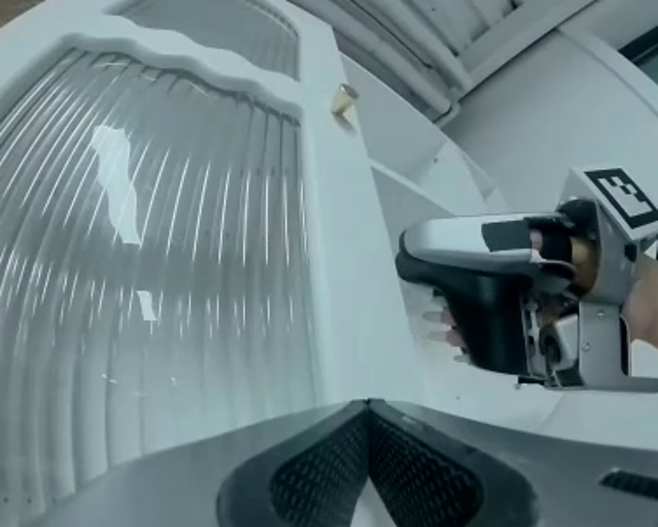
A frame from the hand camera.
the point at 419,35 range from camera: 790 mm.
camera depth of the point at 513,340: 160 mm.
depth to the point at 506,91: 1013 mm.
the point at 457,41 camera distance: 1082 mm.
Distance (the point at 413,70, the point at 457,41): 531 mm.
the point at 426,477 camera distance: 64 mm.
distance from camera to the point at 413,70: 934 mm.
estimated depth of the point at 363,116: 523 mm.
